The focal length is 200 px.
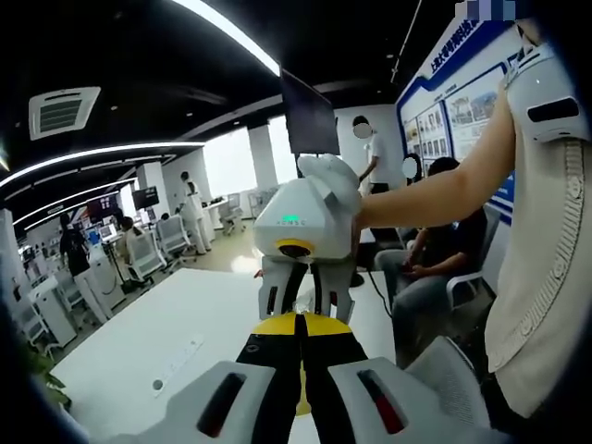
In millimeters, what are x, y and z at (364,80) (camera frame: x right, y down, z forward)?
(1235, -2708, 2852)

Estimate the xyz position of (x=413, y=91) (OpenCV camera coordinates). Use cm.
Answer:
(192.7, -221.7, 233.3)

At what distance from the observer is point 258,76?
264.9 centimetres

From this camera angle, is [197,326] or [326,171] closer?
[326,171]

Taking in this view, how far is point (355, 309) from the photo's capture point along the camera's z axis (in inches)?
22.71

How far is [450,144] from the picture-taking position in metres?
1.665

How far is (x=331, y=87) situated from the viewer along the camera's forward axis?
3.104 m

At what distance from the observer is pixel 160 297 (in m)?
0.764

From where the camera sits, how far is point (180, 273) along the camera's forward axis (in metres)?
1.027

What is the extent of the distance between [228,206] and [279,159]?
1776mm

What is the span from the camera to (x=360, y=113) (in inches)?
159.17

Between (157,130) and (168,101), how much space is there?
1463 millimetres

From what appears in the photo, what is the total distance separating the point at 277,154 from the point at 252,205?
1464 millimetres

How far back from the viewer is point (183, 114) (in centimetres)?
318.7

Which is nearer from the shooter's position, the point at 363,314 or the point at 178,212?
the point at 363,314

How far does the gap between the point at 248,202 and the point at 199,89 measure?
3106 millimetres

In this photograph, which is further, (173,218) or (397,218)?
(173,218)

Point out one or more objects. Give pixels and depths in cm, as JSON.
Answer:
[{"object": "seated person", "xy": [435, 259], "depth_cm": 92.6}, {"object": "power strip", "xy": [180, 356], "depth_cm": 42.0}]
